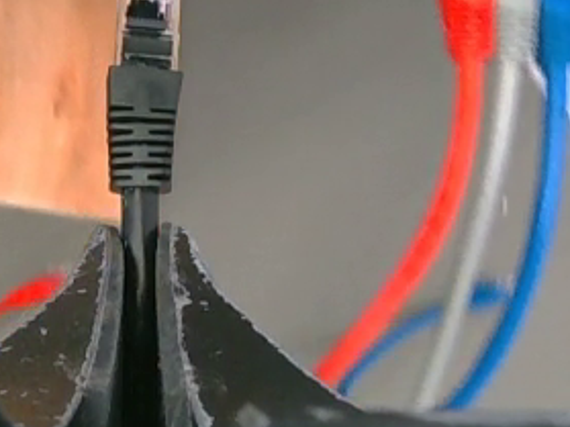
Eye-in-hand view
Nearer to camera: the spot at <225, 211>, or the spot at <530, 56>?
The spot at <530, 56>.

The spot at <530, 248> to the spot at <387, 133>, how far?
29.7 cm.

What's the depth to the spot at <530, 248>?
24.7 cm.

